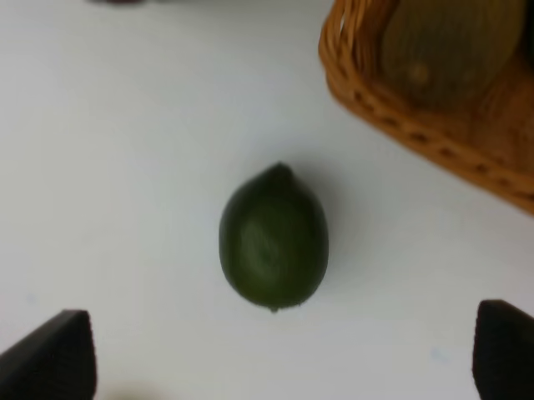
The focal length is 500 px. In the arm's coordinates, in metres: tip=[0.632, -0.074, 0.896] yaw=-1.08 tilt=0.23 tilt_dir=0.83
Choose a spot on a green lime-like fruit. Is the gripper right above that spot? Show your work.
Green lime-like fruit: pixel (274, 237)
Where the gripper would land: (293, 230)
Offset right in the picture: about -0.009 m
Offset up in the picture: about -0.003 m
Picture right, in the arm's axes = (cos(yaw), sin(yaw)) = (cos(-1.08), sin(-1.08)) = (0.471, -0.882)
Picture up, in the arm's axes = (-sin(yaw), cos(yaw)) = (0.882, 0.471)
Move = offset right * picture right + offset up * picture up = -0.009 * (0.471, -0.882) + (-0.003) * (0.882, 0.471) = (-0.007, 0.007) m
New position = tip + move = (0.632, -0.074) + (-0.007, 0.007) = (0.625, -0.067) m
Length of the move = sqrt((-0.007)^2 + 0.007^2) = 0.010 m
Lined up (within 0.02 m)? 0.010 < 0.02, so yes
